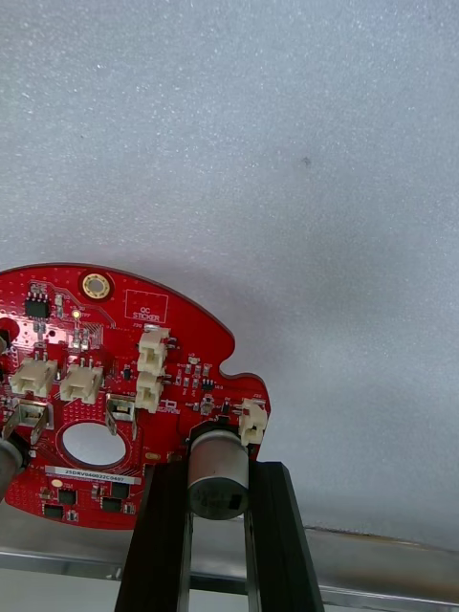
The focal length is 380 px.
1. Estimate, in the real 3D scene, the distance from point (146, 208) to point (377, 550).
Approximately 187 mm.
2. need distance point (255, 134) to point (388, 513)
Approximately 180 mm.
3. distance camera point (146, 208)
Its depth is about 115 mm.
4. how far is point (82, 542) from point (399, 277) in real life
Around 156 mm, point to point.
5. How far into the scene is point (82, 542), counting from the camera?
Around 146 mm.
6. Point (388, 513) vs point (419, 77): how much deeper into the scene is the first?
About 73 mm further away.
